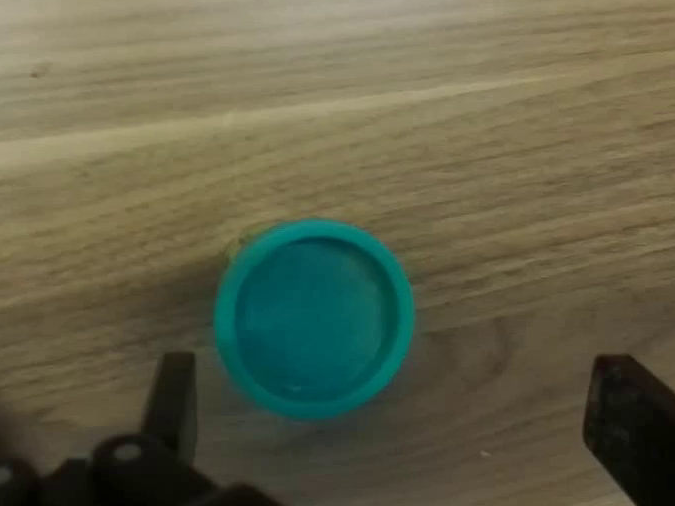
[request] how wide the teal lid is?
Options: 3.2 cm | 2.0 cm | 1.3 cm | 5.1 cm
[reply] 5.1 cm
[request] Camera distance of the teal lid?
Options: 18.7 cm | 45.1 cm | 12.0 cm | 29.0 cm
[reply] 18.7 cm
